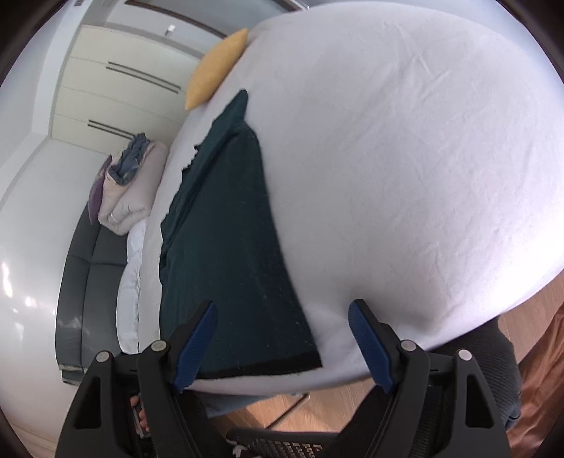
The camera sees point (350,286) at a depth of 4.9 inches.
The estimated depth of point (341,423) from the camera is 22.6 inches.
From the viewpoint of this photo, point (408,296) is 3.8 inches away.
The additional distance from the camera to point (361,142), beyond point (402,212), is 1.3 inches.
